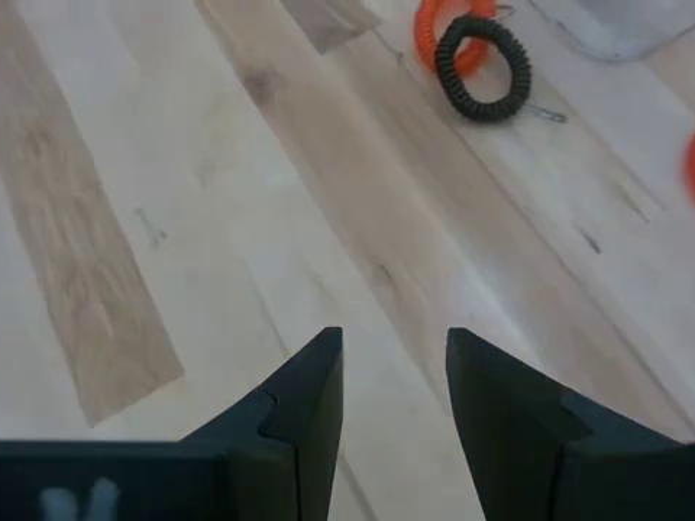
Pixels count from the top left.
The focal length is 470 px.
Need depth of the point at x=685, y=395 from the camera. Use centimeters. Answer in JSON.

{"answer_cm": 18.1}

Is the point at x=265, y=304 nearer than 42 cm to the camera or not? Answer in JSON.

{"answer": true}

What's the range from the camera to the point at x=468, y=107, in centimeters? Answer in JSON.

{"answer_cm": 22.2}

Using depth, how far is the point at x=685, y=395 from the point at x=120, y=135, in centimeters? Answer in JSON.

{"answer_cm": 28.6}

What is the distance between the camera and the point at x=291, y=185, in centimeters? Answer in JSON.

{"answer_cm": 22.8}

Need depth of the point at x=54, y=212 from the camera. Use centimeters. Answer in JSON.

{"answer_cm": 23.6}

